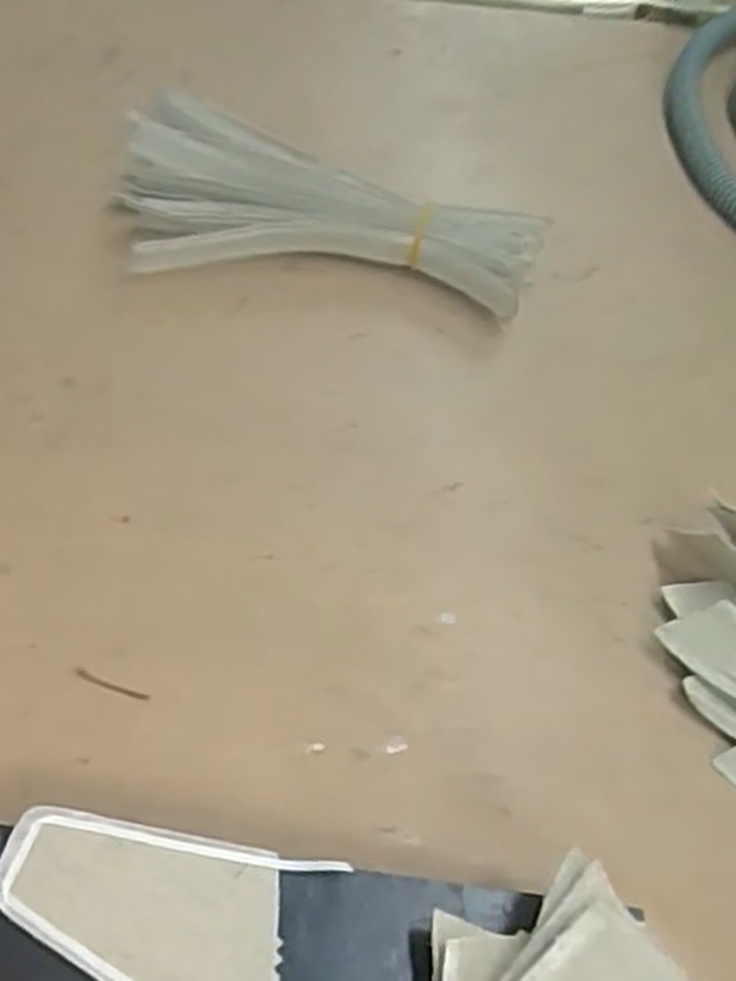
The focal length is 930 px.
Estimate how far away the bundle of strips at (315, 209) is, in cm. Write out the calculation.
Endpoints: (120, 170), (518, 310)
Real span ≈ 20.1 cm
Span in pixels = √((518 - 120)² + (310 - 170)²) = 422 px
Distance = focal length · real span / span in pixels = 930 · 20.1 / 422 = 44.3 cm
